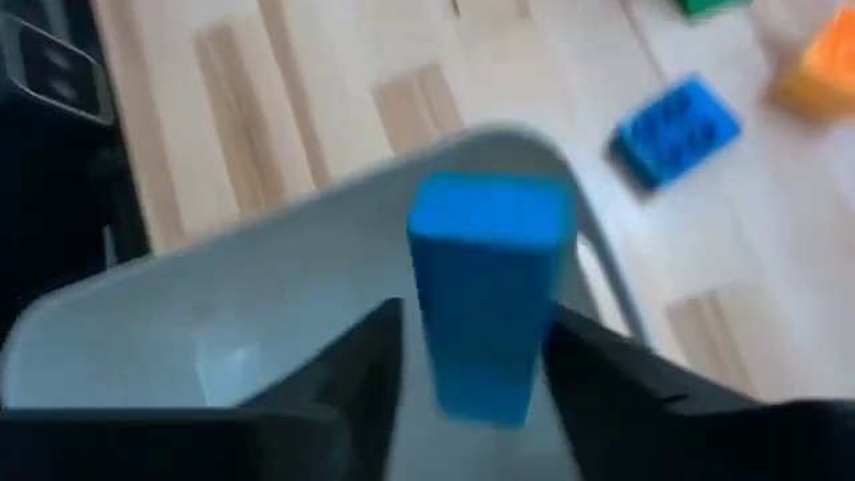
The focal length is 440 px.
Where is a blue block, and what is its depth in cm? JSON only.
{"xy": [490, 229], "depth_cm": 6.8}
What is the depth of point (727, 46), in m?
0.196
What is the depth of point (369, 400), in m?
0.074
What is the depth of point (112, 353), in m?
0.164
